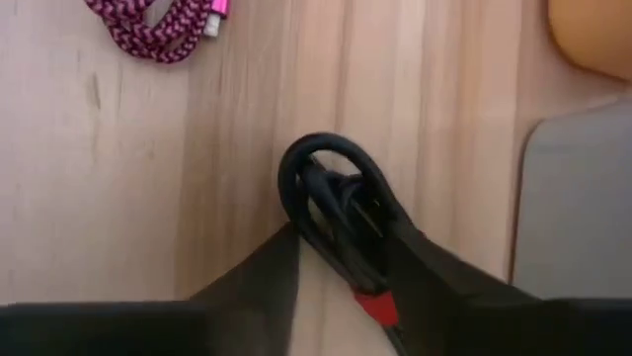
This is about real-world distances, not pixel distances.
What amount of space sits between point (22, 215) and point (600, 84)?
0.756 ft

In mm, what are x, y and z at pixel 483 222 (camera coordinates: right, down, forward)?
(70, 18, 132)

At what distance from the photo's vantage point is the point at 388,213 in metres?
0.100

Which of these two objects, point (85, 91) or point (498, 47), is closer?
point (85, 91)

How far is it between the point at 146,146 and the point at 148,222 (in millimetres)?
20

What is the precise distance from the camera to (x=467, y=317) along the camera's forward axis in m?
0.059

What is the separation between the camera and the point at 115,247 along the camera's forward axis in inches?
3.27

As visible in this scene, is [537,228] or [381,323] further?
[537,228]

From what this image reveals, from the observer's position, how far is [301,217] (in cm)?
9.4

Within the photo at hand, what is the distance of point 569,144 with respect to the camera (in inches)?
5.04

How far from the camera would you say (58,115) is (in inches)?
3.02

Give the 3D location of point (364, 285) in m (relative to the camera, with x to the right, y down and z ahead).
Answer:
(0.016, 0.033, 0.099)

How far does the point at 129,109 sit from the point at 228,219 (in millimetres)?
39

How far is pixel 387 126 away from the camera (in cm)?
11.1

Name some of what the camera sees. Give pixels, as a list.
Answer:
- black coiled USB cable [331,193]

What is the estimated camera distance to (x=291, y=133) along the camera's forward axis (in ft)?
0.319

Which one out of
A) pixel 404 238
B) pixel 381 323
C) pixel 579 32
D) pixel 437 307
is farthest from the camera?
pixel 579 32

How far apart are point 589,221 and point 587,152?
2.6 cm
